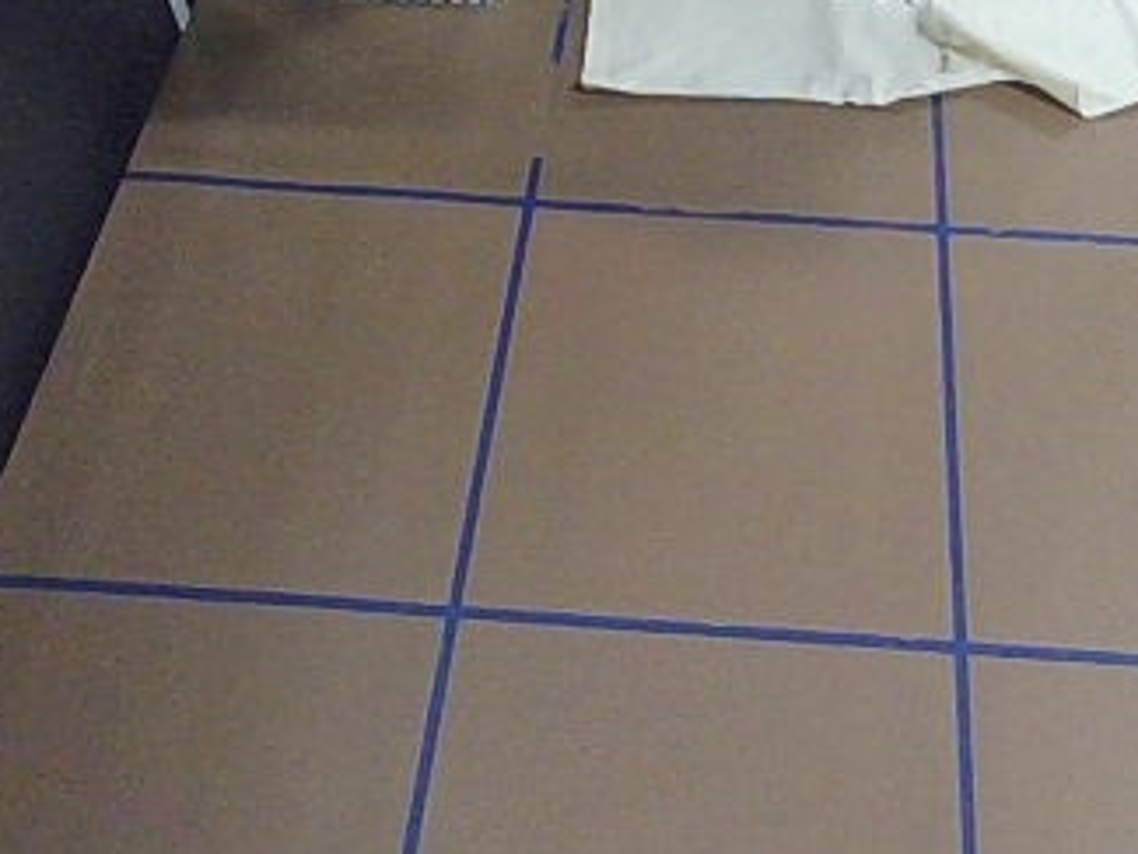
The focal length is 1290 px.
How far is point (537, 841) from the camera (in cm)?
92.6
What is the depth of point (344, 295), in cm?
118.8
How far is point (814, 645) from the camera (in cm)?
100.4
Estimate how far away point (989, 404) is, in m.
1.125
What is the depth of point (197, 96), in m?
1.328
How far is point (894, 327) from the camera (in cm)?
117.2
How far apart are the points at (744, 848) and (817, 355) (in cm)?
41.3
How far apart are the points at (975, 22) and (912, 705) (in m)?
0.724
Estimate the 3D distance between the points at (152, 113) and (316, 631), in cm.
60.0
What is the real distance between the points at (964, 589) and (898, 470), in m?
0.112
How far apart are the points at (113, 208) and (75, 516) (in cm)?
32.2
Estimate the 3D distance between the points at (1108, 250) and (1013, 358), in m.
0.159
